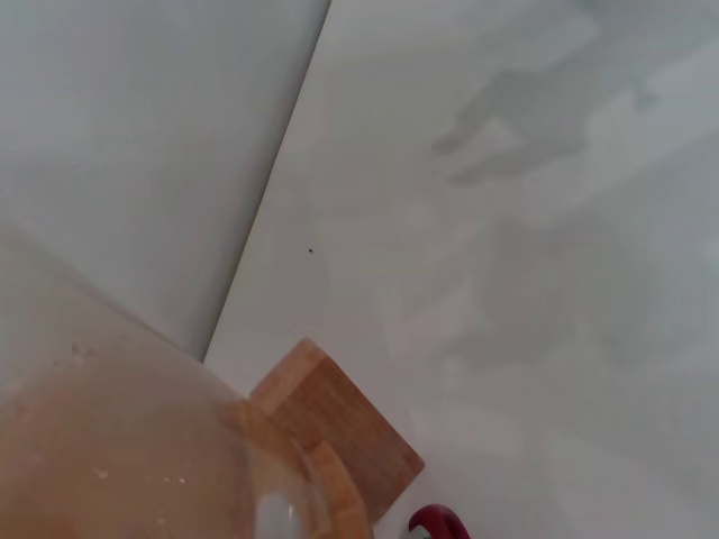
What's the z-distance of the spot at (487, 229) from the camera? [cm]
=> 41.1
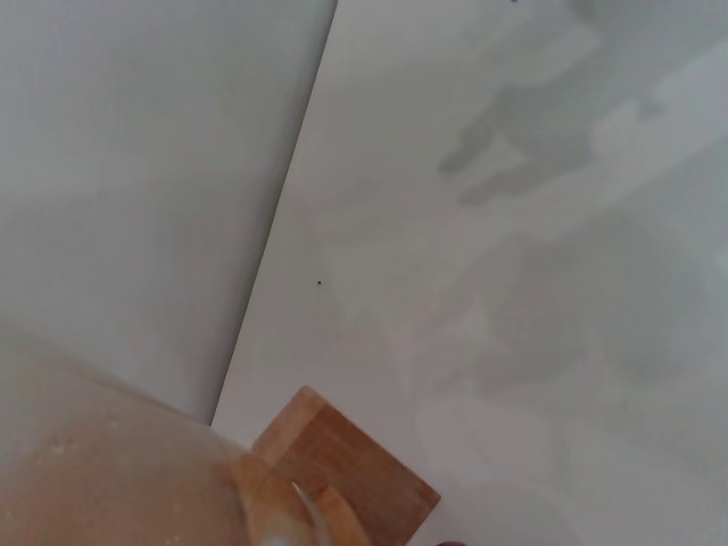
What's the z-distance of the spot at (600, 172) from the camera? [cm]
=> 40.9
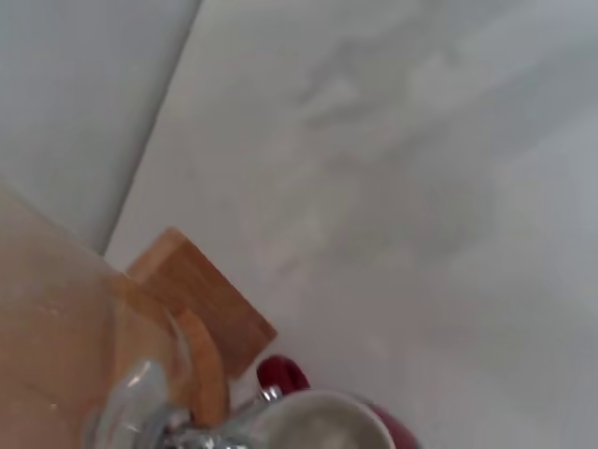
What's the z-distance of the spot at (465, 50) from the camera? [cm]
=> 44.3
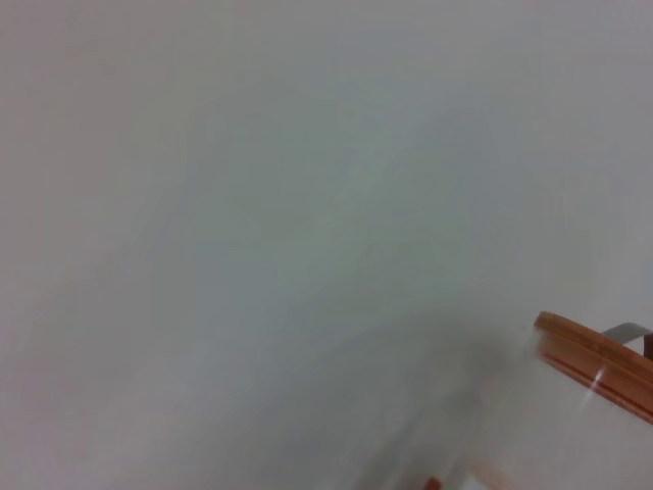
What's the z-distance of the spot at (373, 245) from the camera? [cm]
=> 49.1
